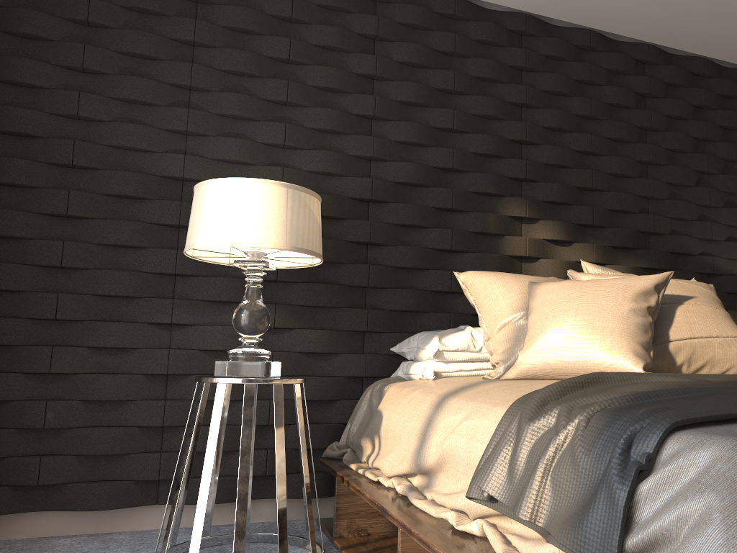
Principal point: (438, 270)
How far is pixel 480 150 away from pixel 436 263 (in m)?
0.62

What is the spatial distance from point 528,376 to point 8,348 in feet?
6.20

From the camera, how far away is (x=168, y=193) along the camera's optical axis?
2.60 m

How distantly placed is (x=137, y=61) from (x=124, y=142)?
14.5 inches

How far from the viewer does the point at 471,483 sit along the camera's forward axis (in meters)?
1.44

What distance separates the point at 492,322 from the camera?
2413mm

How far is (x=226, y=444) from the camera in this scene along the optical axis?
8.28ft

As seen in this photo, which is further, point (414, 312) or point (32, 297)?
point (414, 312)

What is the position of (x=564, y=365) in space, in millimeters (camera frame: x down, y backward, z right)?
(300, -1994, 398)

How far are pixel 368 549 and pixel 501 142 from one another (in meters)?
1.96

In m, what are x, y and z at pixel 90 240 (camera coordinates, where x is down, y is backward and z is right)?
(-0.11, -2.46, -1.35)

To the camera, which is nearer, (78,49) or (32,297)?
(32,297)

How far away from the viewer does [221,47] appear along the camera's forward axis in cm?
274

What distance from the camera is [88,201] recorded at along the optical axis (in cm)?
246

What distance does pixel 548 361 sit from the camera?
6.60ft

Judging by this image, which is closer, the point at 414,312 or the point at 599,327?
the point at 599,327

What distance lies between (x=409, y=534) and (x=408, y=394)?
733 millimetres

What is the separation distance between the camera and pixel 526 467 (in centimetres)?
131

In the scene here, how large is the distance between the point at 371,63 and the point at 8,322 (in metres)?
1.83

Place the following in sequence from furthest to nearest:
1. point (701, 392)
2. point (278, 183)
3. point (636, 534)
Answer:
point (278, 183), point (701, 392), point (636, 534)

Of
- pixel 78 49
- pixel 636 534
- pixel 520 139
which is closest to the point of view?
pixel 636 534

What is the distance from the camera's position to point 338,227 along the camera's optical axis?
2.84 m

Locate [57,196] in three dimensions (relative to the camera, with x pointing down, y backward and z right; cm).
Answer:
(-28, -242, -146)
